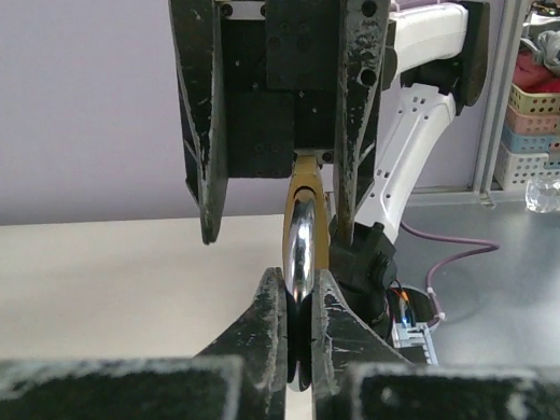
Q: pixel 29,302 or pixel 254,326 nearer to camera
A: pixel 254,326
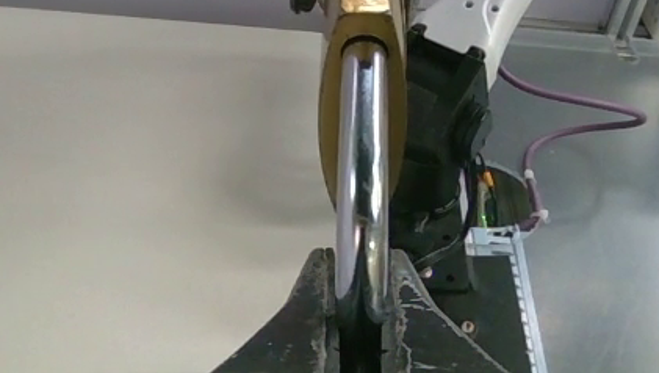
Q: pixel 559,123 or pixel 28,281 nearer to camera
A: pixel 28,281
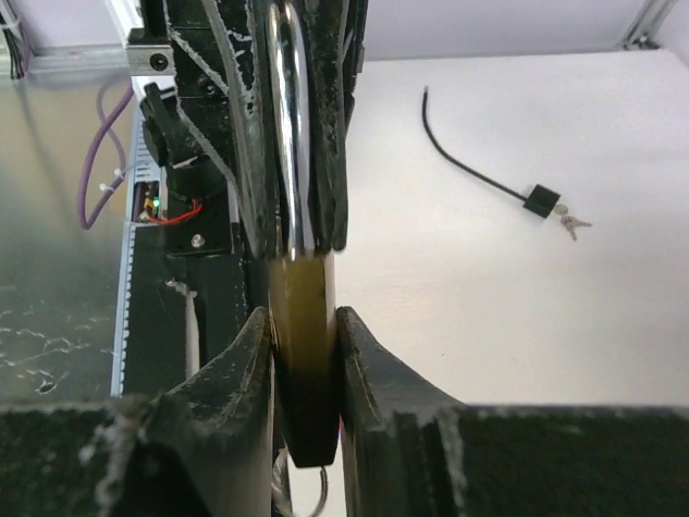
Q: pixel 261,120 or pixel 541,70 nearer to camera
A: pixel 261,120
